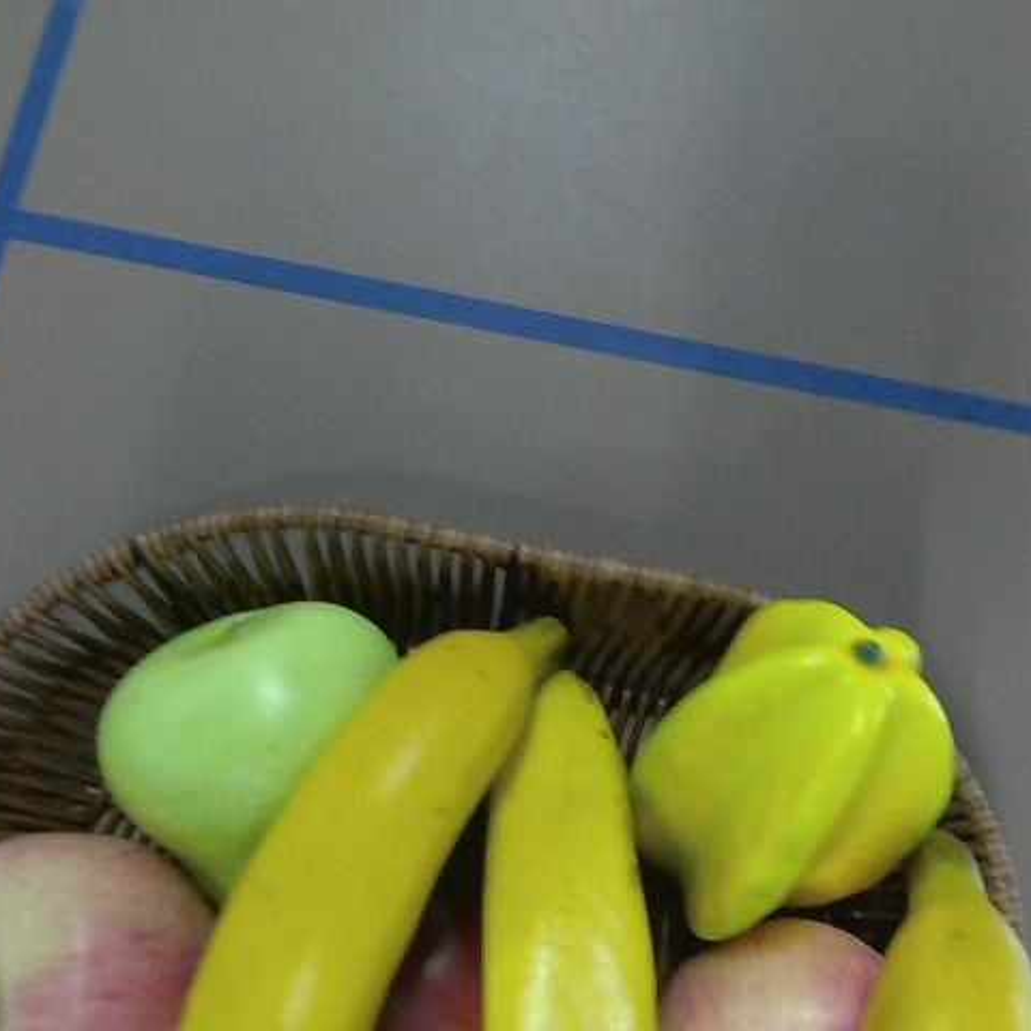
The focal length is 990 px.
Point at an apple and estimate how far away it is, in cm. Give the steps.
Position in the image: (213, 724)
Endpoints: (142, 829), (309, 599)
Size in pixels = sqrt((309 - 142)**2 + (829 - 599)**2) = 284 px
Actual size ~ 6.7 cm
Depth = focal length * actual size / size in pixels = 990 * 6.7 / 284 = 23.4 cm
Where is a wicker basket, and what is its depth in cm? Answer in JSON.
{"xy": [22, 696], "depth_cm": 27.5}
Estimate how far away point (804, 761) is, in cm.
21.8
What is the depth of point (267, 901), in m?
0.201
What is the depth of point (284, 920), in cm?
19.7
